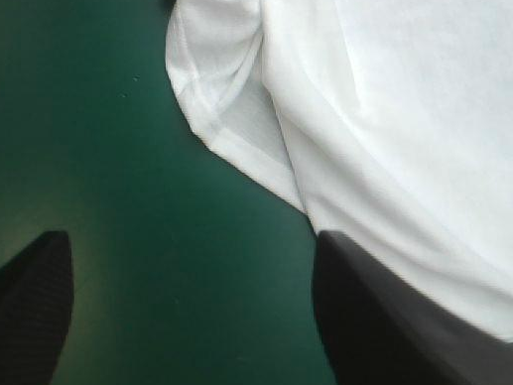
<question>Does the TCP fall short of the white cloth at column 339, row 52 after 40 cm along its heading? Return a boolean.</question>
<answer>false</answer>
<question>need to line up on the white cloth at column 339, row 52, how much each way
(Unit: centimeters)</question>
<answer>9.1 cm to the right, 1.4 cm up</answer>
